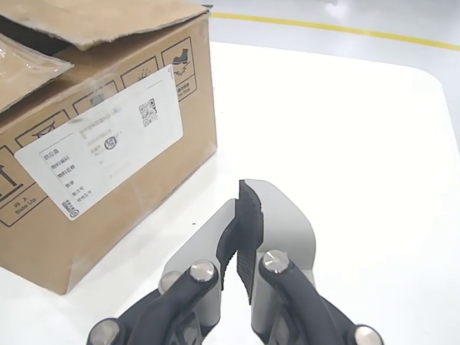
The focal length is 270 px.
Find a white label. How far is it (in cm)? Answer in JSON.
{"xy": [77, 162], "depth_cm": 19.6}
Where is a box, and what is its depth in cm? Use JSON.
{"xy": [41, 57], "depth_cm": 16.7}
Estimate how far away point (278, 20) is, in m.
1.991
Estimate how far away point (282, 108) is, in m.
0.398
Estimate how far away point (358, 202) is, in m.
0.300
